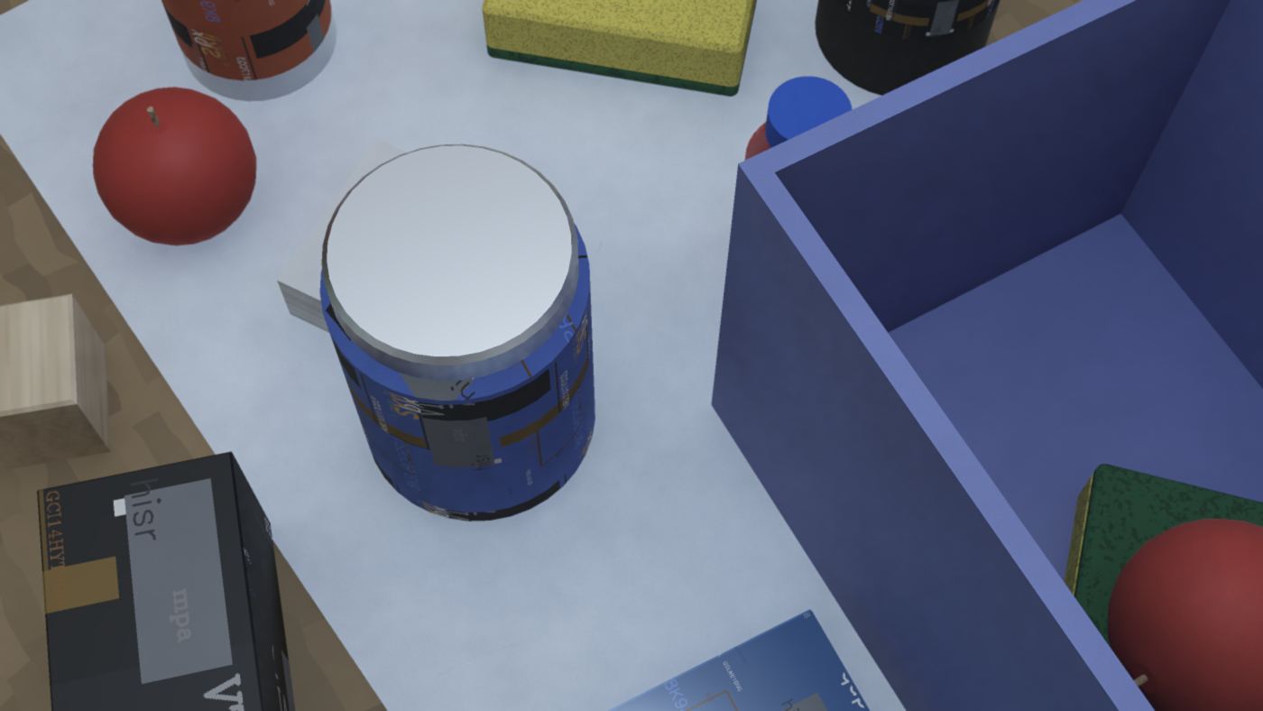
Camera-to-jar @ (463, 328) range in meters?
Answer:
approximately 0.506 m
Could you estimate how far the spot at (101, 349) is from the camera in meters?
Answer:
approximately 0.643 m
How far away from the viewer does the spot at (590, 399) sit in meters?
Answer:
approximately 0.596 m
What's the depth to the spot at (831, 476) in meters?
Answer:
approximately 0.542 m
